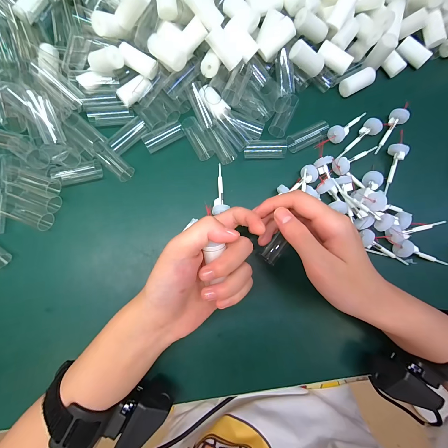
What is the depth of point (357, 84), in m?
0.286
